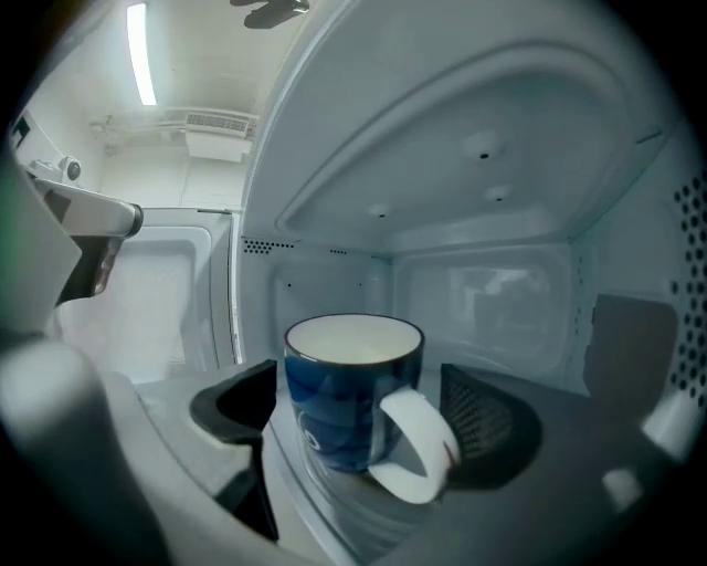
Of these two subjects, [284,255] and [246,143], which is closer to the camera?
[284,255]

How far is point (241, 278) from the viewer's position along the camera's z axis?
0.577 ft

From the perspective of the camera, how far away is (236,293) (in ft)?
0.574

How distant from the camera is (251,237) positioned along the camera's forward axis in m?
0.179

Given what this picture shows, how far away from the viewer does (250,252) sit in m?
0.183

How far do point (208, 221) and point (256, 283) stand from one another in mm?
97

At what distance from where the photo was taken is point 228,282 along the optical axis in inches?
6.86

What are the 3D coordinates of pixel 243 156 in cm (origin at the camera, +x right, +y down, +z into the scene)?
(-198.1, -224.5, 224.3)

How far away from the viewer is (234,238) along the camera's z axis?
0.567ft

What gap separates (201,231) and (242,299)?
3.74 inches

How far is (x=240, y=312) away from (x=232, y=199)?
3.248 metres

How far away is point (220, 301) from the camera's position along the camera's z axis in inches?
6.68

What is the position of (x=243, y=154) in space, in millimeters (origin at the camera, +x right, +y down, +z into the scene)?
(-1901, -2194, 2138)

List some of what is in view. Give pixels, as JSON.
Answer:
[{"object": "cup", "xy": [343, 409]}, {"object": "handle", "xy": [420, 449]}]

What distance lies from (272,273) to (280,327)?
74mm

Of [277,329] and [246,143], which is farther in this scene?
[246,143]

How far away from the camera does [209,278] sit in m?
0.162
